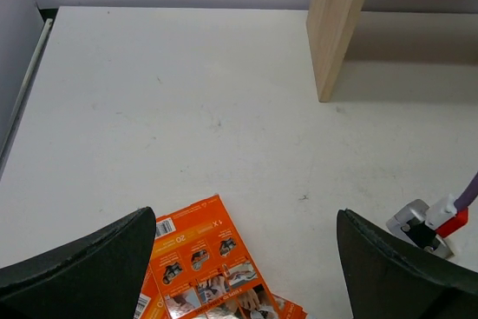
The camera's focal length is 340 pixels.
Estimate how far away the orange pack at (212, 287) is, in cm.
34.0
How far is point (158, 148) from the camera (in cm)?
48.2
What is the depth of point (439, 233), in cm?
20.3
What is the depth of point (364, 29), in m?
0.645
